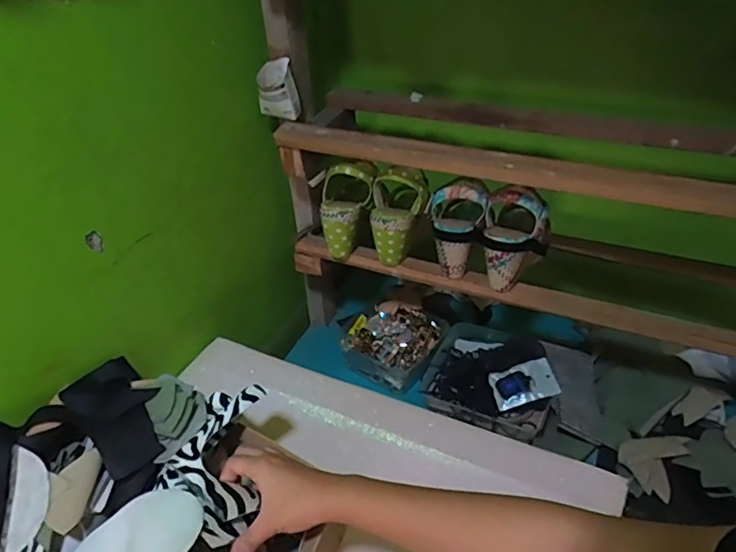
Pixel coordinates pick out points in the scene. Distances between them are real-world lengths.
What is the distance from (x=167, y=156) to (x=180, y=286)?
187 mm

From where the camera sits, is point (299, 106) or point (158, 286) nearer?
point (158, 286)

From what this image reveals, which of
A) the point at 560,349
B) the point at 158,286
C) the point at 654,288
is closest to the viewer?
the point at 158,286

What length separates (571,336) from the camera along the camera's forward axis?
103.6 centimetres

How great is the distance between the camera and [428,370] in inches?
36.01

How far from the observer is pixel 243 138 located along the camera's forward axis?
0.83 meters

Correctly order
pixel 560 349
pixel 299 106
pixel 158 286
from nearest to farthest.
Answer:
pixel 158 286 → pixel 299 106 → pixel 560 349

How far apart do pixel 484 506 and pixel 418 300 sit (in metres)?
0.70

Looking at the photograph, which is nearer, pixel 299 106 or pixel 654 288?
pixel 299 106

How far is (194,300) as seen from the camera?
0.81m

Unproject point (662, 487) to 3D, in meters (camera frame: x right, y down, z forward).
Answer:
(0.421, 0.303, 0.767)

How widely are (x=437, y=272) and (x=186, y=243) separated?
369 millimetres

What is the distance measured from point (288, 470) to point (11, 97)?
43.7 cm

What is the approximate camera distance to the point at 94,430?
571mm

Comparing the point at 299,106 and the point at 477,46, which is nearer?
the point at 299,106

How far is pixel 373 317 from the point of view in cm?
101.6

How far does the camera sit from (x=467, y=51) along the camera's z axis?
1.08m

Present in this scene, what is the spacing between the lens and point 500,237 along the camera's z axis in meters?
0.72

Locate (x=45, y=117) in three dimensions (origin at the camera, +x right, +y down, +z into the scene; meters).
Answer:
(-0.326, -0.161, 0.542)

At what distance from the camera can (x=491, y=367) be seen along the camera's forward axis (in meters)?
0.91

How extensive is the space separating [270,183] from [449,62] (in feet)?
1.73

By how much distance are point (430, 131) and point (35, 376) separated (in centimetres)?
78.0

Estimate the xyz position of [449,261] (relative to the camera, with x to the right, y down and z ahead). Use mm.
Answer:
(117, -20, 774)
